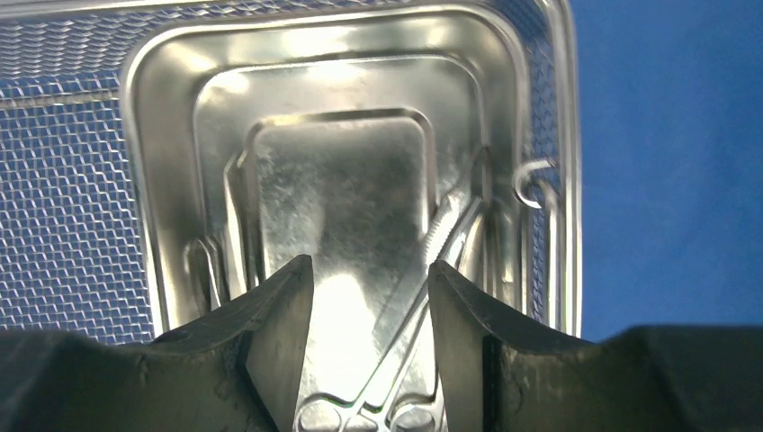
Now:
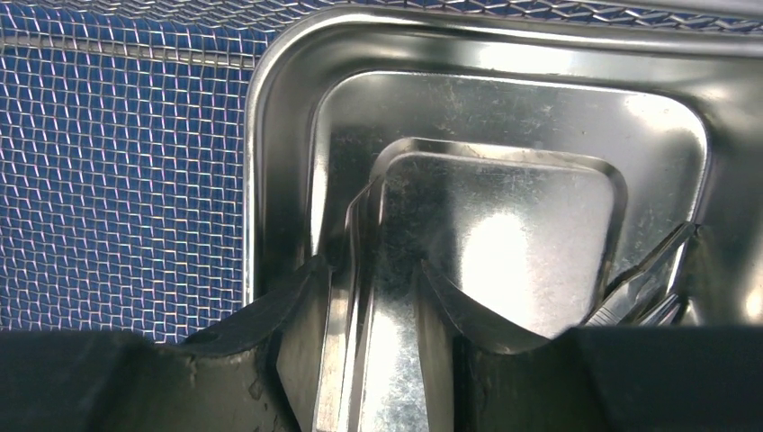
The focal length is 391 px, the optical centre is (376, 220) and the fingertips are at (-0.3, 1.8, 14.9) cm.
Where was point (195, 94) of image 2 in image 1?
[72, 125]
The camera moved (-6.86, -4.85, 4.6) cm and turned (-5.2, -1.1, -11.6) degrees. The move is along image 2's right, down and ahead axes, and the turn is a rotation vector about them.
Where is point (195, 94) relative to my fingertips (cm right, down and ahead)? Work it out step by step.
In image 1: (72, 125)
Lens distortion: small
With the camera's turn undone = (72, 125) rotated by (5.2, 1.1, 11.6) degrees = (103, 28)
Disparity in x = 103 - 195 = -92 px
Pixels from centre = 103 - 376 = -273 px
Depth = (focal length * move right - pixels from centre * move ahead) / disparity = (391 * (-6.86) - (-273) * 4.6) / (-92) = (-2682.26 - (-1255.8)) / (-92) = -1426.46 / (-92) = 15.5 cm
Right of the camera = (x - centre x) * depth / focal length = (195 - 376) * 15.5 / 391 = -7.2 cm
Down from the camera = (y - centre y) * depth / focal length = (94 - 220) * 15.5 / 391 = -5.0 cm
From the fingertips = (right, down, depth) - fingertips = (-7.2, -5.0, 15.5) - (-0.3, 1.8, 14.9) = (-6.9, -6.8, 0.6) cm
If I closed now, would that point be between the fingertips? no
